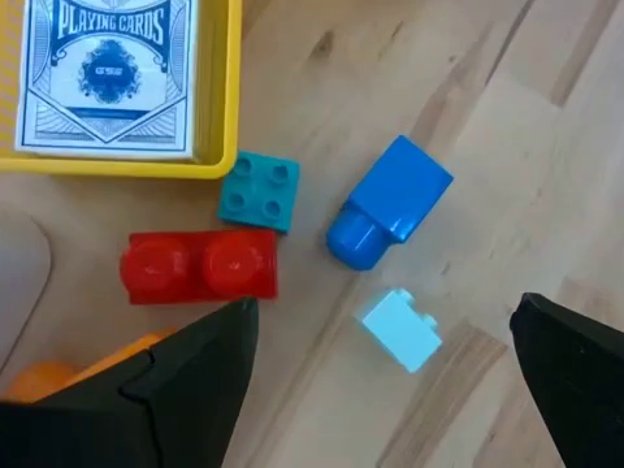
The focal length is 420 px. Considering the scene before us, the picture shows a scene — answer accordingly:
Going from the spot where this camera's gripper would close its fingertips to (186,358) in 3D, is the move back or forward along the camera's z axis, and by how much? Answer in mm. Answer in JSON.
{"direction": "back", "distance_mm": 35}

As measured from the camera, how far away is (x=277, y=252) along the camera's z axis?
0.21 meters

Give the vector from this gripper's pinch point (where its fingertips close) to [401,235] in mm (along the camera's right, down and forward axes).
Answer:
(19, -19, 71)

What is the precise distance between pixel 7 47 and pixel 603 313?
309mm

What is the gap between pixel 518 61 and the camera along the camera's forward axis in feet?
0.73

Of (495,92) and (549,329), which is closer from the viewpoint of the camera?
(549,329)

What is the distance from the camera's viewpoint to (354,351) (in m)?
0.21

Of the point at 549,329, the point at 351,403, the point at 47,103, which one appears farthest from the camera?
the point at 351,403

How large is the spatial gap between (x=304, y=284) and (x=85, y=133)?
0.367 ft

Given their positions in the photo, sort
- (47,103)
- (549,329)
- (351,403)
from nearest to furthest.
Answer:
(549,329), (47,103), (351,403)

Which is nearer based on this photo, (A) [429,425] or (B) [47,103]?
(B) [47,103]

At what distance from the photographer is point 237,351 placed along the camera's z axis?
0.09 m

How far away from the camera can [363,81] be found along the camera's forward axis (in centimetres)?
21.7

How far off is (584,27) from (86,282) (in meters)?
0.29

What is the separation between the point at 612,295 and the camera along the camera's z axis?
21.2cm

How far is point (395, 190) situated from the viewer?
18.1 cm

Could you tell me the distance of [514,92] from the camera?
220mm

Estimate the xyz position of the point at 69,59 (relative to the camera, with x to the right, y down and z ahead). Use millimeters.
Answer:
(-94, -68, 171)

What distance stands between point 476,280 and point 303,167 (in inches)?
4.15

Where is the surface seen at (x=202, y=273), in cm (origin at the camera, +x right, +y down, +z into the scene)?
(-4.4, 1.6, 17.3)

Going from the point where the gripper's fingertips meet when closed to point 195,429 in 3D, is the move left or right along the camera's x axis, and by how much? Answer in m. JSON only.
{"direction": "left", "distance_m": 0.039}

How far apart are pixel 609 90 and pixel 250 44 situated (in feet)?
0.65

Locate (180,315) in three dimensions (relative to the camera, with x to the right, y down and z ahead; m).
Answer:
(-0.062, 0.039, 0.204)

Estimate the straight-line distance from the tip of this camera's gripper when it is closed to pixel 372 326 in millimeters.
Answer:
76

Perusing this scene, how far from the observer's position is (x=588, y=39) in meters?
0.22

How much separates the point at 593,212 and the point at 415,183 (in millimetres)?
113

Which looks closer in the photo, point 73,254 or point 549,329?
point 549,329
